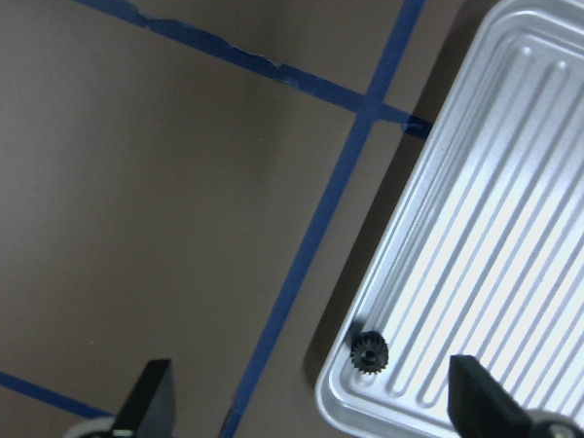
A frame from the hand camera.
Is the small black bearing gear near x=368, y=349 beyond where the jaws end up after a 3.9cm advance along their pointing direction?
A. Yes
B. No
A. Yes
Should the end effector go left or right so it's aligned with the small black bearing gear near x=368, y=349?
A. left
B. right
B. right
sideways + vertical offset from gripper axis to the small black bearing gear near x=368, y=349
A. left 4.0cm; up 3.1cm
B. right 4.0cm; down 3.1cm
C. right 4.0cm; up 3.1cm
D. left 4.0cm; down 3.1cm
B. right 4.0cm; down 3.1cm
